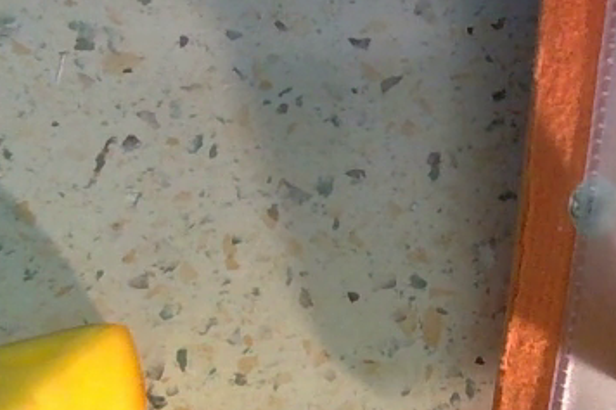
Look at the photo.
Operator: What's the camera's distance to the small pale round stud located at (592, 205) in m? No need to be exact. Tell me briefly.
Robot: Close to 0.10 meters.
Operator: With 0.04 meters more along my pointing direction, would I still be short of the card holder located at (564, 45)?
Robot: nope
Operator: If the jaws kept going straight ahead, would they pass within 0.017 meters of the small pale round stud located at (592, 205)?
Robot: nope
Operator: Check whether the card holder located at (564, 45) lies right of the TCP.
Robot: yep
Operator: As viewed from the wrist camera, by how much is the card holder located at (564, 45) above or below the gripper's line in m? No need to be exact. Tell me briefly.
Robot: Move 0.04 meters up.
